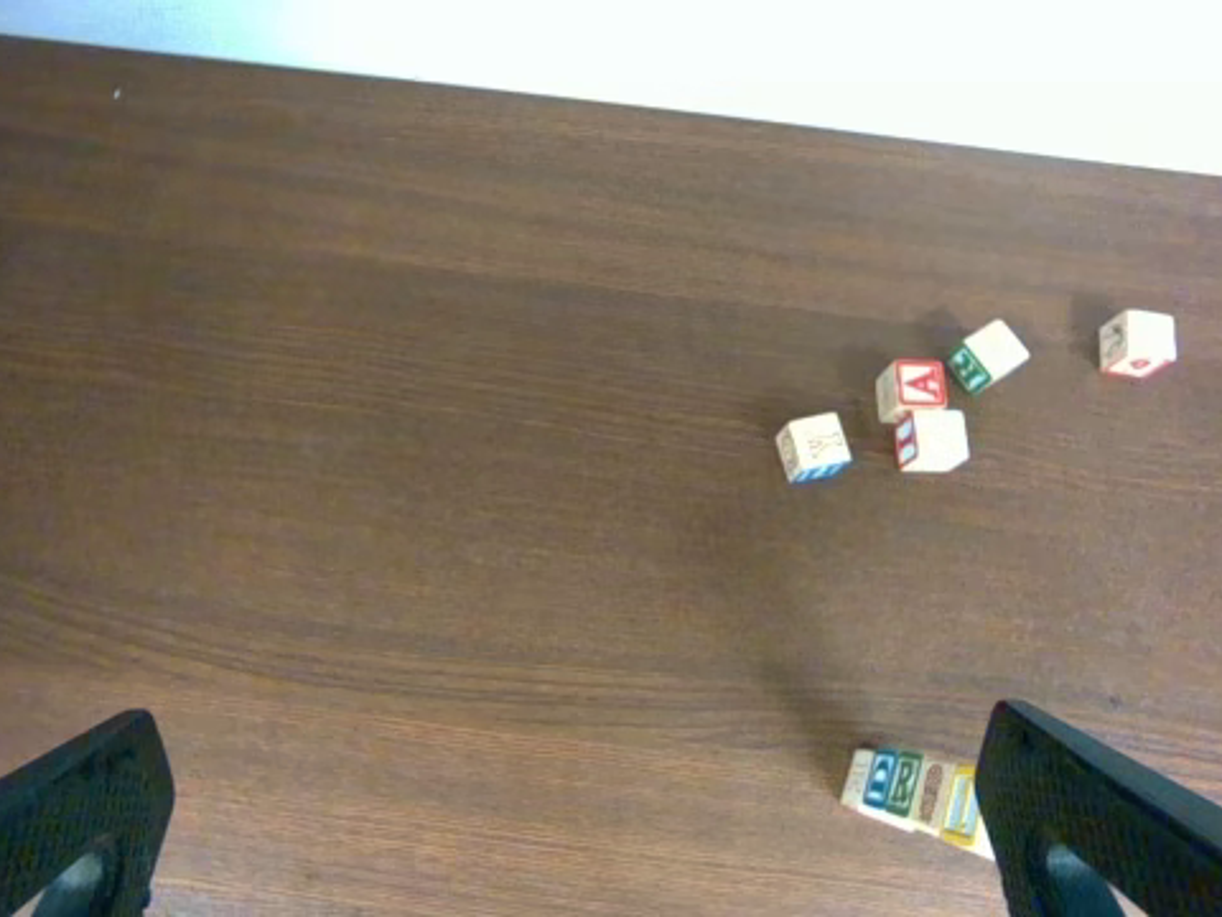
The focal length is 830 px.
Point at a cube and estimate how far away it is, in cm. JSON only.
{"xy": [1141, 332], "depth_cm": 51.2}
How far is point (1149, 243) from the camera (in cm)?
57.0
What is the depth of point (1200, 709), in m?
0.47
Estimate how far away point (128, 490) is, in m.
0.49
